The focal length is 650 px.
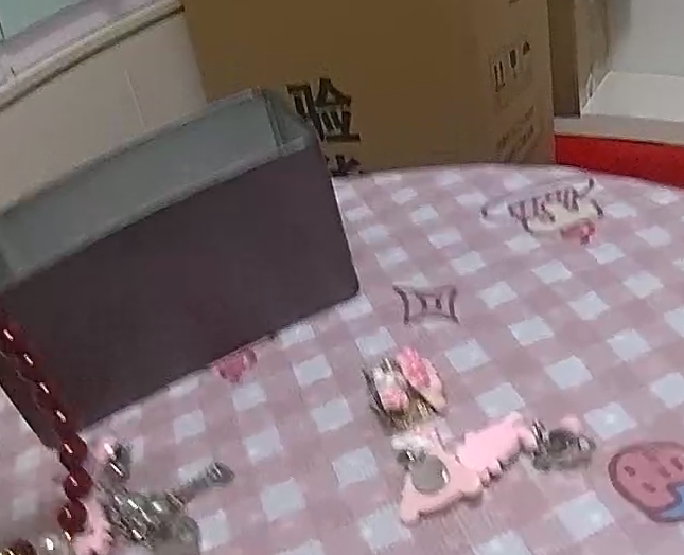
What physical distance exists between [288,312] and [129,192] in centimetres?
11.0

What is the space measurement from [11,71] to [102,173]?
2.375ft

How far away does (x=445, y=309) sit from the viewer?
238 mm

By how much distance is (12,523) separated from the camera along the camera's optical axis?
0.21 m

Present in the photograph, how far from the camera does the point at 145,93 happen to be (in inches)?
36.83

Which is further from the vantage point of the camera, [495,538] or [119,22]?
[119,22]

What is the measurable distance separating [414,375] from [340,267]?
0.07 meters

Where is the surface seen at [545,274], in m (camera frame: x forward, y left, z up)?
(0.241, -0.076, 0.002)

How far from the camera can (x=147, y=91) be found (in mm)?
938

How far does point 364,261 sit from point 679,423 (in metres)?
0.15

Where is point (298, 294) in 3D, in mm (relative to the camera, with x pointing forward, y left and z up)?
(250, 16, -6)

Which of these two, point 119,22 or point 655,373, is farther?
point 119,22

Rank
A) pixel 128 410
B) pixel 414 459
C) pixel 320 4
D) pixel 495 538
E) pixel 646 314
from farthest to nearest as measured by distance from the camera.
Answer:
pixel 320 4 → pixel 128 410 → pixel 646 314 → pixel 414 459 → pixel 495 538

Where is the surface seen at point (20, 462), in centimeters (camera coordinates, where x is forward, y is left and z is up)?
(23.7, 13.4, -6.5)

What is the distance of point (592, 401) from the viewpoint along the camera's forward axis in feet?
0.60

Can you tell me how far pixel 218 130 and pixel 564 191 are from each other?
0.16 meters

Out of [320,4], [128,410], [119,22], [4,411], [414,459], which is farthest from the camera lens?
[119,22]

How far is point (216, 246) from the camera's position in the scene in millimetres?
229

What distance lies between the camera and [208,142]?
0.30 meters

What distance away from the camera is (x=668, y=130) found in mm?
1070

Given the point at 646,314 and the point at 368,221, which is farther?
the point at 368,221

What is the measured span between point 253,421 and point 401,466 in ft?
0.19

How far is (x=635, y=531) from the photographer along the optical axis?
144 mm
